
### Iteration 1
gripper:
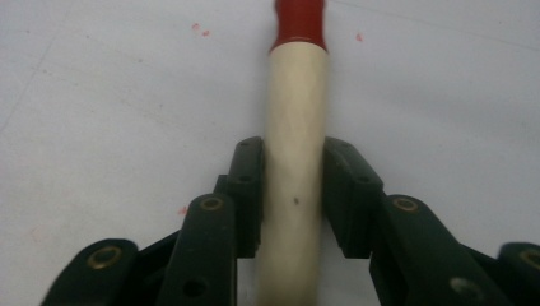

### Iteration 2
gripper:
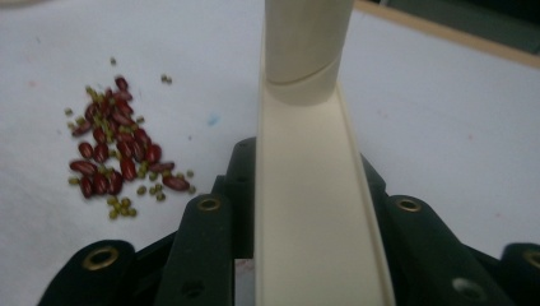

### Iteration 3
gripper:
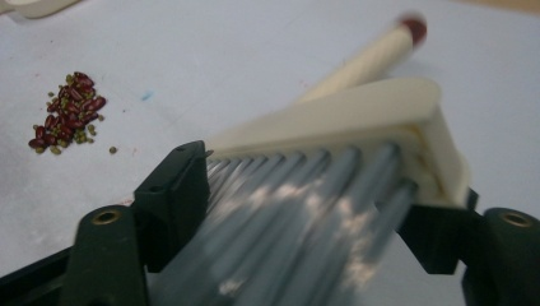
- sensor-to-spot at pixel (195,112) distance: 9 inches
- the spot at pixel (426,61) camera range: 9 inches
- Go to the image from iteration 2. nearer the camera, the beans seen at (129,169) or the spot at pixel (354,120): the beans seen at (129,169)
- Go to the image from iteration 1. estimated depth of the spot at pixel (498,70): 5 inches
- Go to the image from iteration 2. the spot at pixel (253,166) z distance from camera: 4 inches
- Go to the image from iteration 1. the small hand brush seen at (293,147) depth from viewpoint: 3 inches
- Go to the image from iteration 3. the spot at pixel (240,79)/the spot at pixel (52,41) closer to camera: the spot at pixel (240,79)
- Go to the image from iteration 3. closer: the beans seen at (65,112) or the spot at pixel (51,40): the beans seen at (65,112)
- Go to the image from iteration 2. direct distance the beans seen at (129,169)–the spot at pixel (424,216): 6 inches
